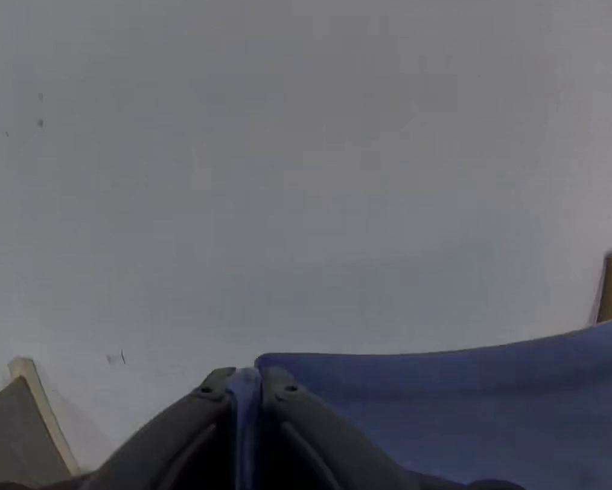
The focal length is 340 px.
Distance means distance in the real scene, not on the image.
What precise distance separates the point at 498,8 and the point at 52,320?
1220mm

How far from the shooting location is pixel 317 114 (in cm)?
58.7

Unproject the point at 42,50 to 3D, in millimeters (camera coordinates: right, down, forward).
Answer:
(-547, -422, 503)

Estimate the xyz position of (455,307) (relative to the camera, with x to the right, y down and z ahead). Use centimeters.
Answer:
(32.0, 13.1, 68.7)

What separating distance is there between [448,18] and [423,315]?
1.979 feet

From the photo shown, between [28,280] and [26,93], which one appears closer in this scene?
[26,93]

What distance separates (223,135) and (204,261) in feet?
0.782

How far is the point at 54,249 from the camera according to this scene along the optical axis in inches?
23.37

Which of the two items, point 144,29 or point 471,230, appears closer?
point 144,29

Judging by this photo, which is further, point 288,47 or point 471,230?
point 471,230

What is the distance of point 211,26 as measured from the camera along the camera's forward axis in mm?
536

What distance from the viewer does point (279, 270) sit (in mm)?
639

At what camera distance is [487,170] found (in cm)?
63.3

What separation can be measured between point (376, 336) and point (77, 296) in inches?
25.09

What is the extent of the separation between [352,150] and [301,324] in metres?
0.342

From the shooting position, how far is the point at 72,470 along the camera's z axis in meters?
0.680

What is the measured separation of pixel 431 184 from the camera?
629 mm

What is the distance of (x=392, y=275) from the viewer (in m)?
0.660

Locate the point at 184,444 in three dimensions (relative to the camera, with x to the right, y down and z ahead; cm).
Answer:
(-2.7, 4.7, 6.8)

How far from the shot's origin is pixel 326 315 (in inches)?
26.16

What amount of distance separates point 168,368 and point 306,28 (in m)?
0.737
